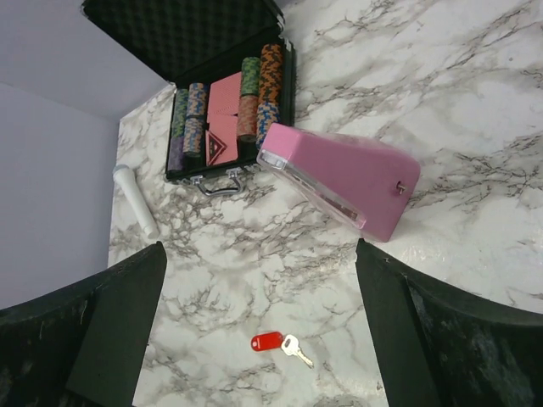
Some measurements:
> In image coordinates where x increases rightward, what sign, negative or positive, does the horizontal displacement from the red tag seen at (268, 341) to the pink metronome have?
Options: negative | positive
positive
> Should a planner that only sees the left half of the picture be able to grasp the pink metronome?
Options: no | yes
no
> Suppose the picture is drawn on a screen starting at its top row. Which shows up first, the thin silver key seen at (291, 343) or the pink metronome?
Options: the thin silver key | the pink metronome
the pink metronome
> Suppose a radar at the camera lens pinged once. Would the echo off the red tag seen at (268, 341) arrive after the echo off the pink metronome?
Options: no | yes
yes
